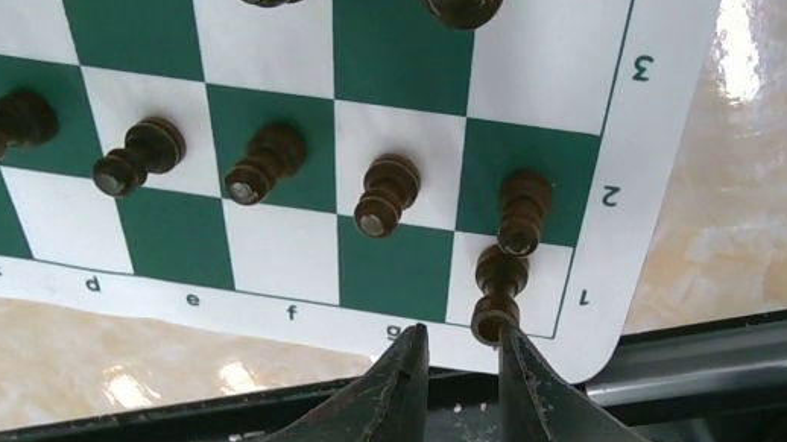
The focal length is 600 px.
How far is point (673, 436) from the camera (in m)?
0.214
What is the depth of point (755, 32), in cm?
14.5
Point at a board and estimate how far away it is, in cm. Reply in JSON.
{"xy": [122, 23], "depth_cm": 16.0}
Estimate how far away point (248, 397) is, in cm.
24.2
